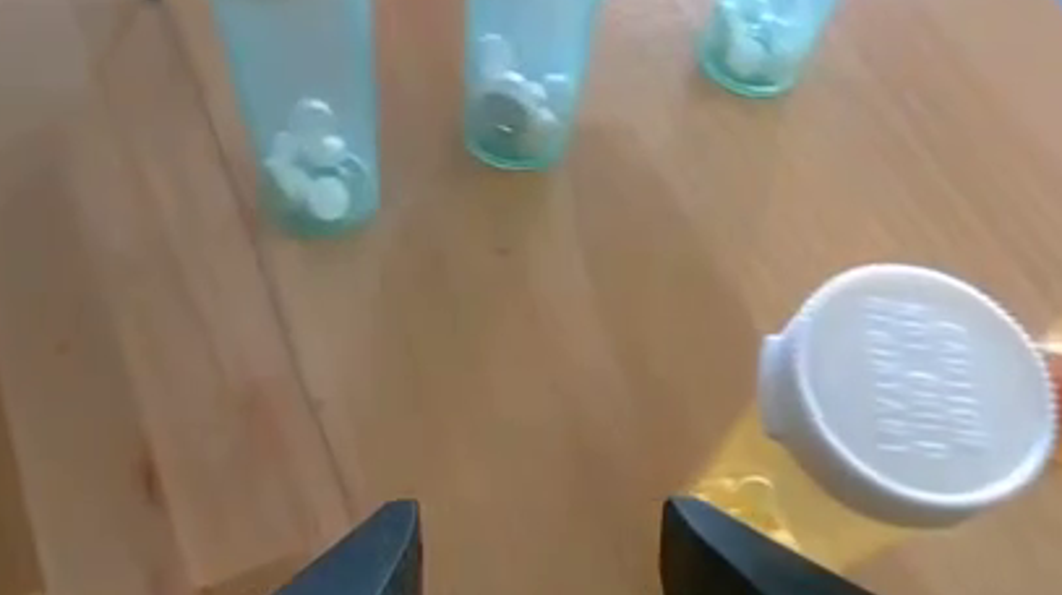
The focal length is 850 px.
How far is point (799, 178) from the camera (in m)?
0.175
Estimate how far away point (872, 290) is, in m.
0.084
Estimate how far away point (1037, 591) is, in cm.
13.6
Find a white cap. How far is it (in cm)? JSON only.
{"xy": [909, 400], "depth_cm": 8.0}
